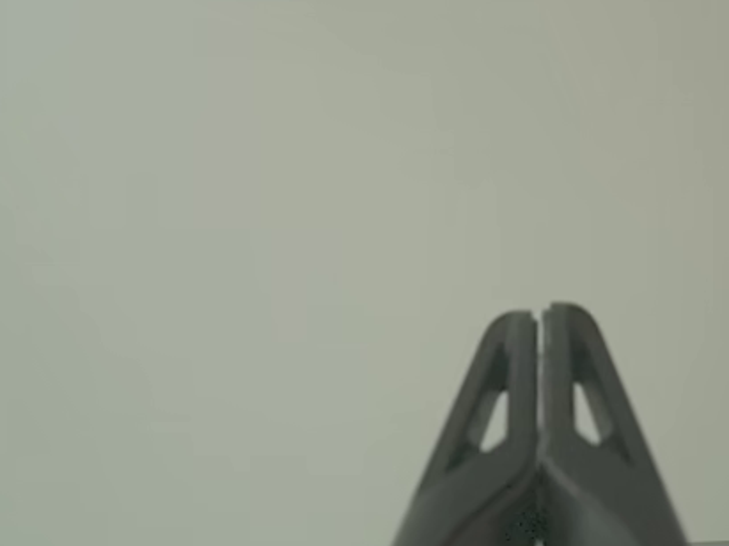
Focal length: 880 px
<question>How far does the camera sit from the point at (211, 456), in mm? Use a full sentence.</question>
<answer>The z-distance from the camera to the point at (211, 456) is 840 mm.</answer>
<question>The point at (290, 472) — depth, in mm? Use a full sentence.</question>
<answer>Measured from the camera, the point at (290, 472) is 847 mm away.</answer>
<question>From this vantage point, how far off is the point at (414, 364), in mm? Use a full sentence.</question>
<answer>From the lens, the point at (414, 364) is about 766 mm away.</answer>
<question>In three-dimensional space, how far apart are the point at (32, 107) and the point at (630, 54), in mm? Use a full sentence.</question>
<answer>The point at (32, 107) and the point at (630, 54) sit about 429 mm from each other.</answer>
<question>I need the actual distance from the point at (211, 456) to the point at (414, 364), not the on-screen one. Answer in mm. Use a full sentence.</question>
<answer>Going straight from the point at (211, 456) to the point at (414, 364) covers 214 mm.</answer>
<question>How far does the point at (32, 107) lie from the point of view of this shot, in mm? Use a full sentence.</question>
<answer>The depth at the point at (32, 107) is 669 mm.</answer>
